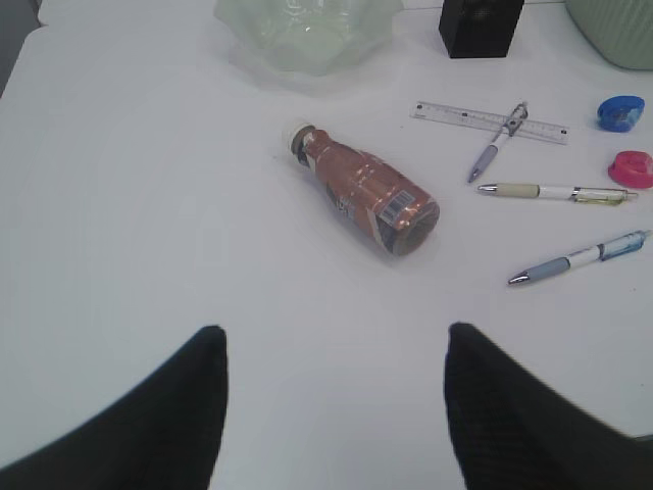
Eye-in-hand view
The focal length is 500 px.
Prompt: Not the pixel distance, the real one: how far is the point at (583, 234) from the table located at (134, 225) in mm? A rough figure will do. Reply in plain English.
Response: Roughly 399 mm in a straight line.

Prompt: How far does the camera sit from the coffee located at (365, 192) in mm? A rough figure will do. Reply in plain English.
Response: The camera is 409 mm from the coffee located at (365, 192).

Prompt: What distance is the table located at (134, 225) from the camera at in mm? A rough figure will do. Reply in plain English.
Response: Somewhere near 446 mm.

Prompt: depth from camera for the plate located at (303, 30)
I need it in mm. A rough figure will do. Reply in plain English.
Response: Roughly 634 mm from the viewpoint.

Prompt: closest to cam between the point at (483, 27) and the point at (189, 224)? Reply in plain English.
Response: That would be the point at (189, 224).

Prompt: Which one is closer to the lens, the point at (592, 141) or the point at (251, 251), in this image? Reply in plain English.
Response: Going with the point at (251, 251).

Prompt: How far off is the point at (213, 217) from whoever took this picture in mm? A rough figure will do. Reply in plain English.
Response: 453 mm from the camera.

